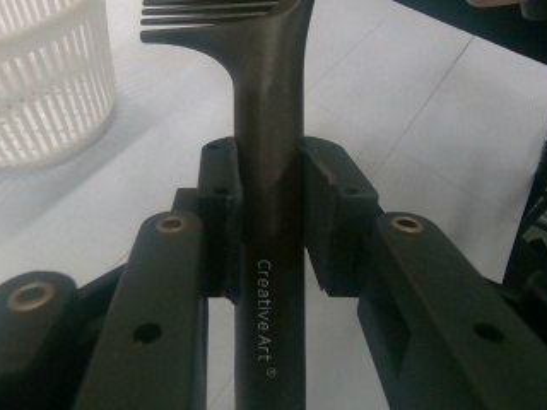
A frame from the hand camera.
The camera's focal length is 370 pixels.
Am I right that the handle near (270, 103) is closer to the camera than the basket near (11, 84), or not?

yes

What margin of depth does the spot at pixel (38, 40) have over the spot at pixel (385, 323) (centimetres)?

10.9 cm

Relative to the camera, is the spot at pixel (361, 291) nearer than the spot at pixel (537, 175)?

yes

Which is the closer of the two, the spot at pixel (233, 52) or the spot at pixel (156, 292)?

the spot at pixel (156, 292)

